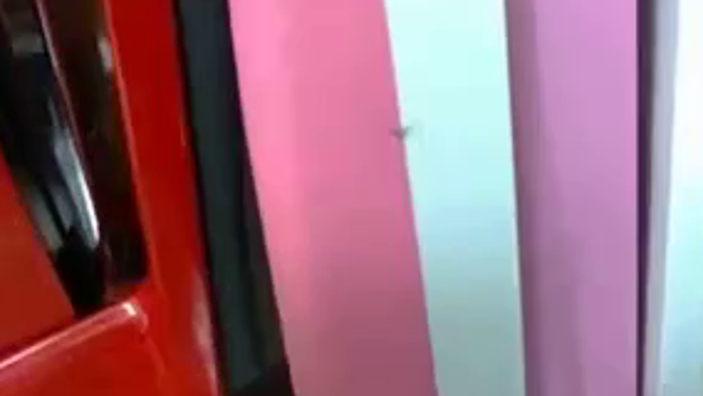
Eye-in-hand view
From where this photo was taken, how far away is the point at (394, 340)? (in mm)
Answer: 66 millimetres
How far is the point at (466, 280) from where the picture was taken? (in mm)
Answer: 64 millimetres
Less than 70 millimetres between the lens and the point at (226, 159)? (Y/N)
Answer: N
